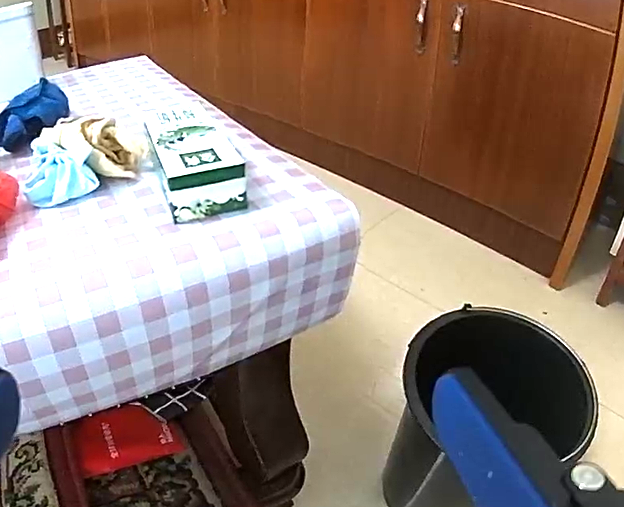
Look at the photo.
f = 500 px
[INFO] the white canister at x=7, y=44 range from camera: 0.49m
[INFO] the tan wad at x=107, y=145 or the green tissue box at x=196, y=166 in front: The green tissue box
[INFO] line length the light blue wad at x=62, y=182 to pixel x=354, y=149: 1.01m
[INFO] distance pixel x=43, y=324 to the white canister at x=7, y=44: 0.45m
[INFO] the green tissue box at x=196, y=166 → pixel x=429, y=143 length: 0.89m
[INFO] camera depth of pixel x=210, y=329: 0.32m
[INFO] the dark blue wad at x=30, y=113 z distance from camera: 0.40m
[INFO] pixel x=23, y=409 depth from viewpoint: 0.26m
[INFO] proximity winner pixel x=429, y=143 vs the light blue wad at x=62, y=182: The light blue wad at x=62, y=182
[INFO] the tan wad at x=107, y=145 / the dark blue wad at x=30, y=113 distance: 0.12m
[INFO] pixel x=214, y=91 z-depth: 1.54m
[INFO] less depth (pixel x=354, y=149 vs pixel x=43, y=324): Pixel x=43, y=324
